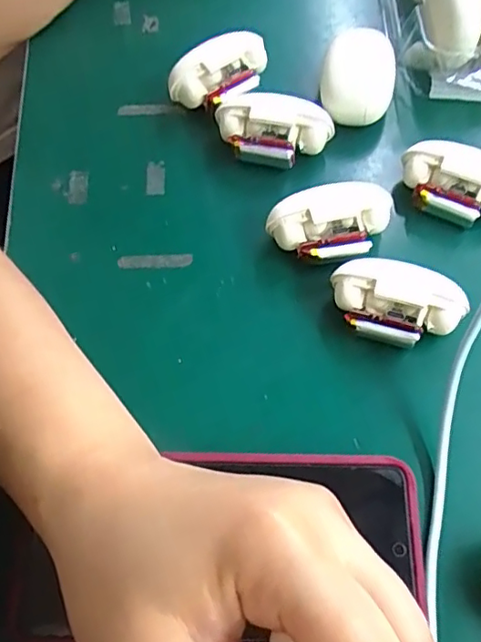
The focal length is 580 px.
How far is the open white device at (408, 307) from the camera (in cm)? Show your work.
Edge pixels: (330, 278), (466, 315)
Physical size ≈ 7.0 cm
Apparent size = √((466 - 330)² + (315 - 278)²) = 141 px
Depth = focal length × physical size / apparent size = 580 × 7.0 / 141 = 28.8 cm
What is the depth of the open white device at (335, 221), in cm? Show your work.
Edge pixels: (265, 226), (392, 211)
Physical size ≈ 6.8 cm
Apparent size = √((392 - 265)² + (226 - 211)²) = 128 px
Depth = focal length × physical size / apparent size = 580 × 6.8 / 128 = 30.8 cm
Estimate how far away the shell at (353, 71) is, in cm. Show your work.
Edge pixels: (357, 27), (357, 127)
Physical size ≈ 5.9 cm
Apparent size = 127 - 27 = 100 px
Depth = focal length × physical size / apparent size = 580 × 5.9 / 100 = 34.2 cm
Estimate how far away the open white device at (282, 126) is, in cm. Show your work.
Edge pixels: (214, 117), (334, 135)
Physical size ≈ 6.9 cm
Apparent size = √((334 - 214)² + (135 - 117)²) = 121 px
Depth = focal length × physical size / apparent size = 580 × 6.9 / 121 = 33.1 cm
